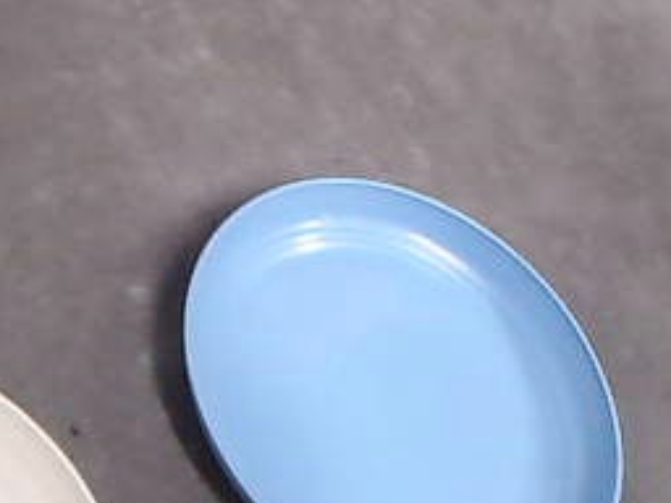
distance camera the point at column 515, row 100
26.3 in
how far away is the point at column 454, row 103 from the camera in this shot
25.3 in
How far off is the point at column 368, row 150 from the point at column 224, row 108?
3.0 in
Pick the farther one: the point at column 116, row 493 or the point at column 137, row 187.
the point at column 137, row 187
